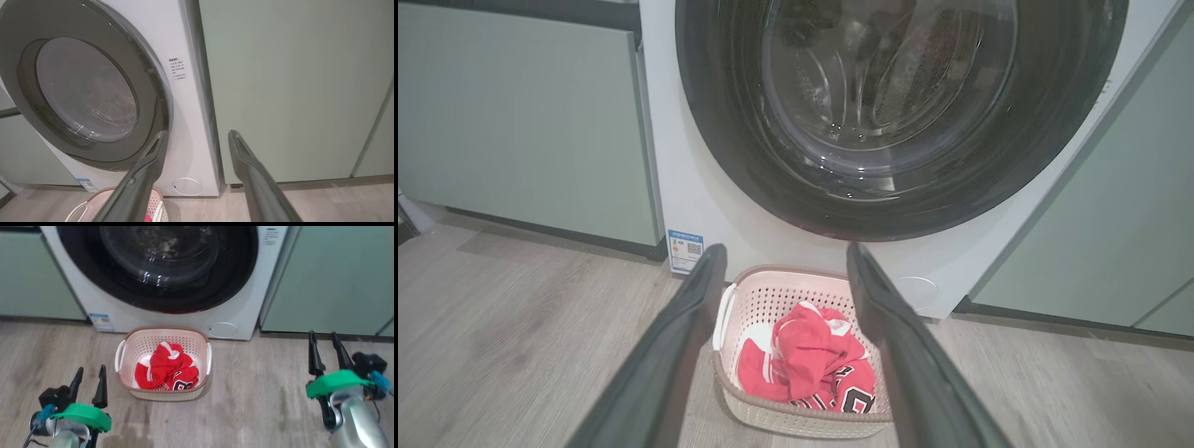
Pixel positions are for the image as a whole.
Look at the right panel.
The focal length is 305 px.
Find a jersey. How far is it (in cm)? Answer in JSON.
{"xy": [808, 361], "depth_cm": 43.3}
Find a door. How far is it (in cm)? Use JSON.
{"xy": [889, 100], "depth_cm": 42.6}
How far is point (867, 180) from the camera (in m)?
0.469
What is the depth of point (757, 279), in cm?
54.1
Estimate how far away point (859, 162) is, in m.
0.483
